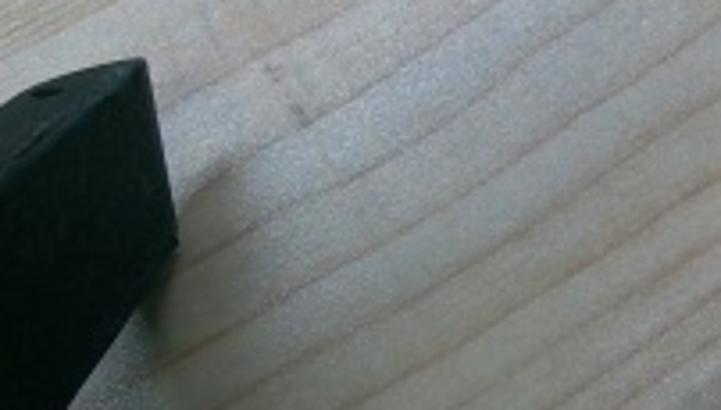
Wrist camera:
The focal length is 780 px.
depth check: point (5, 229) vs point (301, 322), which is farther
point (301, 322)
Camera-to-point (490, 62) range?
10.1 centimeters
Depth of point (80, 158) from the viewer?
7.6 centimeters
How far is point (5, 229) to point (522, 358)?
5.5 centimeters
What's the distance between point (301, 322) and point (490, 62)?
4.1 centimeters
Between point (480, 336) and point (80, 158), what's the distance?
4.7 centimeters
